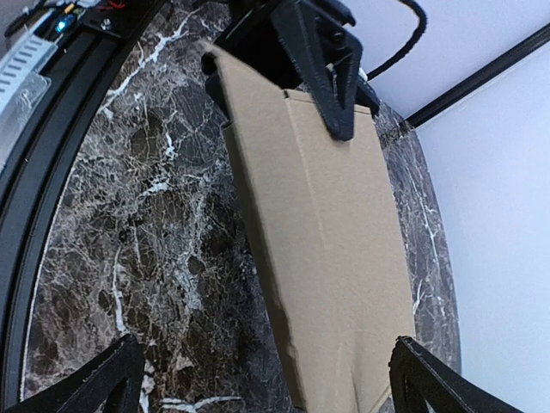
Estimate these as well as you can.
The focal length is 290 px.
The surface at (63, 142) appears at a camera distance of 0.21 meters.
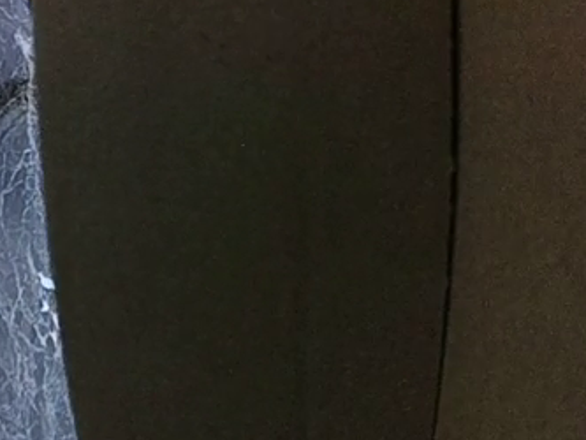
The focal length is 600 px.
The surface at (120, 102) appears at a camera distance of 0.07 meters.
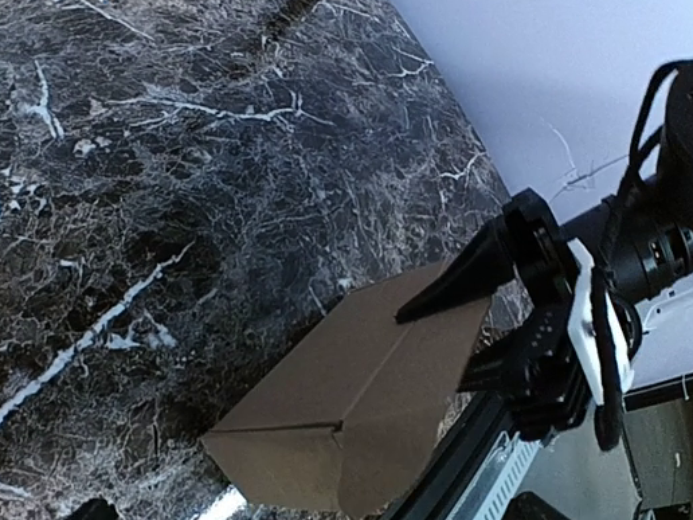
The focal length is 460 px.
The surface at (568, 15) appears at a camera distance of 0.63 meters.
